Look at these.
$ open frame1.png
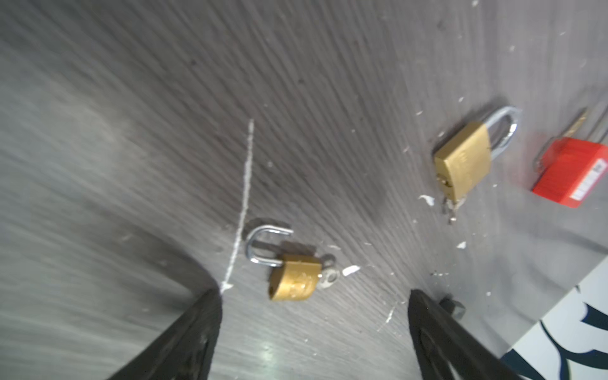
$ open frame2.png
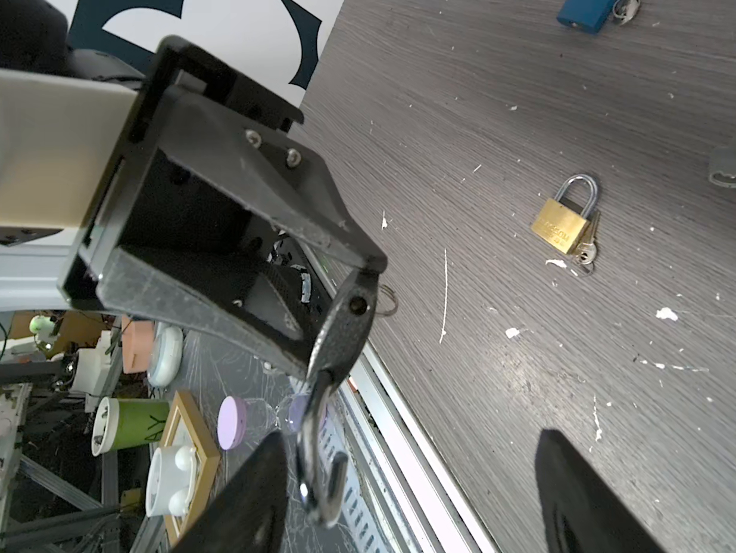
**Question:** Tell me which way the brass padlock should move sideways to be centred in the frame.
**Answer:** left

